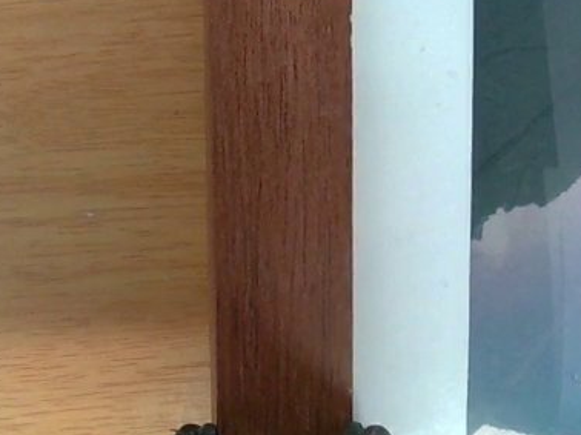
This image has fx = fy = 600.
Operator: Which is the more faraway one, pixel x=83, y=69 or pixel x=240, y=381?
Robot: pixel x=83, y=69
Operator: Order pixel x=558, y=291 and pixel x=254, y=122 by distance to the camera: which is closest?
Robot: pixel x=254, y=122
Operator: camera to pixel x=180, y=237 distance pls
Report lengths in meters. Leave out the unit.
Robot: 0.15
Operator: How far is it from pixel x=254, y=122 over to pixel x=143, y=368 in meters? Leave out the unit.
Robot: 0.09
Operator: depth from camera for pixel x=143, y=368
Report lengths in meters. Leave out the unit.
Robot: 0.15
Operator: Need depth of pixel x=518, y=103 from the camera. Report lengths in meters. Leave out the unit.
Robot: 0.16
Operator: Taking depth into account, what's the distance between pixel x=518, y=103 and pixel x=180, y=237 in meters? Leave out the unit.
Robot: 0.09
Operator: Distance, pixel x=558, y=291 to pixel x=240, y=381 in meters? Leave out the unit.
Robot: 0.10
